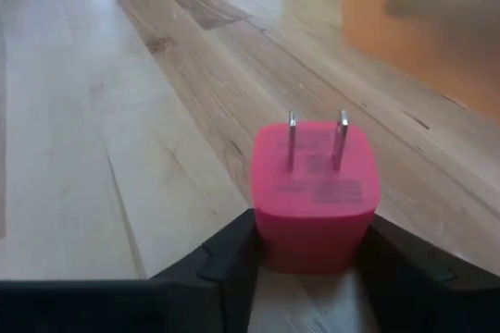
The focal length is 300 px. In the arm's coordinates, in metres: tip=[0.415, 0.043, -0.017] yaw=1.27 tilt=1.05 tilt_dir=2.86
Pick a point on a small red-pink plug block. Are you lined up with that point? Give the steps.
Small red-pink plug block: at (316, 200)
Going straight down, the gripper lands at: (308, 220)
Offset right in the picture ≈ 0.000 m
Offset up in the picture ≈ -0.014 m (measured in the arm's xy plane; from this camera angle, the point appears above the landing spot)
Picture right, in the arm's axes = (cos(yaw), sin(yaw)) = (cos(1.27), sin(1.27)) = (0.296, 0.955)
Picture up, in the arm's axes = (-sin(yaw), cos(yaw)) = (-0.955, 0.296)
Move = offset right × picture right + offset up × picture up = 0.000 × (0.296, 0.955) + (-0.014) × (-0.955, 0.296) = (0.013, -0.004) m
Goal = tip + move = (0.415, 0.043) + (0.013, -0.004) = (0.428, 0.039) m
Distance to move = √(0.013² + (-0.004)²) = 0.014 m
Lined up (within 0.02 m)? 0.014 < 0.02, so yes
